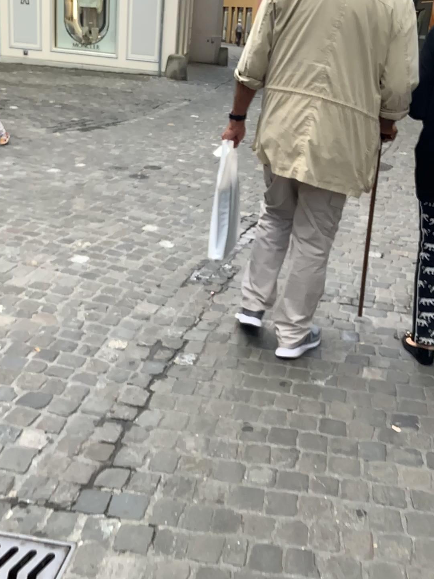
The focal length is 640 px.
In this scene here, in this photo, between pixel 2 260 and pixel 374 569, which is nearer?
pixel 374 569

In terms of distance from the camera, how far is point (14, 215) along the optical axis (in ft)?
13.0

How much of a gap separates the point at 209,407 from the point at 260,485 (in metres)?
0.43

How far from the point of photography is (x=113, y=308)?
9.64ft

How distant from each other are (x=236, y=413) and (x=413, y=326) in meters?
0.84

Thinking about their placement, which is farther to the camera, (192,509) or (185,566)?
(192,509)

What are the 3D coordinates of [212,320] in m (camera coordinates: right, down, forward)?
(-0.02, 0.14, 2.91)

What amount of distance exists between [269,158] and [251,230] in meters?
0.47

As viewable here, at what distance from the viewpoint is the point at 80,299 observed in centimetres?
298

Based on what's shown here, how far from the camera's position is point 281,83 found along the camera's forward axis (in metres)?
2.19

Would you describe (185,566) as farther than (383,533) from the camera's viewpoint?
No

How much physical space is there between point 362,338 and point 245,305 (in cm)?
53

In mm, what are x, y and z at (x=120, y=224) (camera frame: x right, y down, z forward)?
(-608, -405, 4000)

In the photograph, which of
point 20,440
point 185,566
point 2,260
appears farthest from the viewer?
point 2,260

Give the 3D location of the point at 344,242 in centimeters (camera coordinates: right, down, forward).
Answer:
(71, -26, 354)

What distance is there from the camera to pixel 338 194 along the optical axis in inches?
92.3

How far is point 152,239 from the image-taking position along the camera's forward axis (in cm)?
383

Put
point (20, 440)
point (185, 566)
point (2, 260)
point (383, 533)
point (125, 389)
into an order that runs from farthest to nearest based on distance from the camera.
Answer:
point (2, 260)
point (125, 389)
point (20, 440)
point (383, 533)
point (185, 566)

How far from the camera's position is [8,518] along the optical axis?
5.74ft

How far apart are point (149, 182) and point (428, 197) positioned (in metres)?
2.86

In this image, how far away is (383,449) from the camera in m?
2.06

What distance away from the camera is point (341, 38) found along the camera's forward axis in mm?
2089

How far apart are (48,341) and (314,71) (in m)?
1.46
